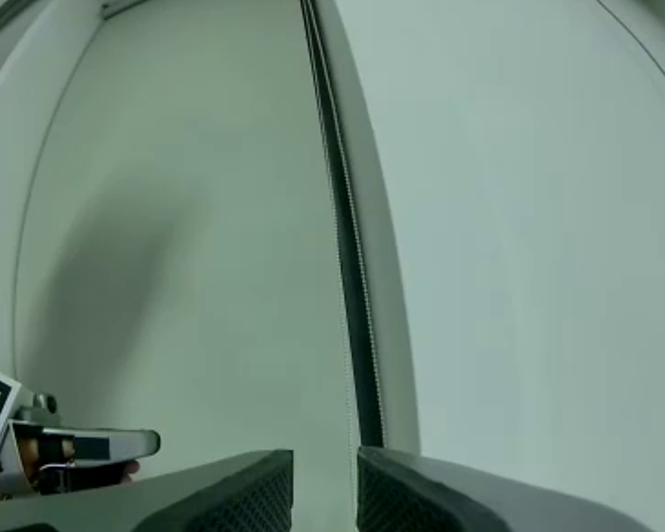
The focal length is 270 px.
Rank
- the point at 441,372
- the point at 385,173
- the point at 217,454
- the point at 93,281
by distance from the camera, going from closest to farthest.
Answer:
1. the point at 441,372
2. the point at 385,173
3. the point at 217,454
4. the point at 93,281

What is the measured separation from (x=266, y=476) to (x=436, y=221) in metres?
0.227

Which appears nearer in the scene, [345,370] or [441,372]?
[441,372]

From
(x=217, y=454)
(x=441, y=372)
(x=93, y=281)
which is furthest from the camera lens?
(x=93, y=281)

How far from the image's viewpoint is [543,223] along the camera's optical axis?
0.240m

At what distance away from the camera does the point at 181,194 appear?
1.548 feet

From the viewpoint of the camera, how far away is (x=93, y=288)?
422 mm

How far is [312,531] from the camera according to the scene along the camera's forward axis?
30.2 centimetres

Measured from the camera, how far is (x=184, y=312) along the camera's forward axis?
40.7 centimetres

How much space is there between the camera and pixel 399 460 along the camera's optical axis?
8.4cm

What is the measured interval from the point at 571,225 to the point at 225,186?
50.3 centimetres

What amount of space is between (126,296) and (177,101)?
445 millimetres

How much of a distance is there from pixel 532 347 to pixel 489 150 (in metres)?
0.198

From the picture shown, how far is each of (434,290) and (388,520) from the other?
17.7 centimetres

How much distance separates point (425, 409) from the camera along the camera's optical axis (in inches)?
7.60

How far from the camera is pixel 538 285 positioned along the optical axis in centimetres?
22.3

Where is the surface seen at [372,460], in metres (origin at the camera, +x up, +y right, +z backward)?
(-0.071, 0.015, -0.085)

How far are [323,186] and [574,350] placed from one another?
418 mm

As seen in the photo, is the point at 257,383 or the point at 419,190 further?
the point at 257,383

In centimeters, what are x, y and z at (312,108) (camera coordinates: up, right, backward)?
(31.3, -3.8, -52.4)

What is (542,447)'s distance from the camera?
0.590 ft

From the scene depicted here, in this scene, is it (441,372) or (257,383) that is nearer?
(441,372)

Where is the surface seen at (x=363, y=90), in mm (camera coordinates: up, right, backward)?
(191, 33, -282)
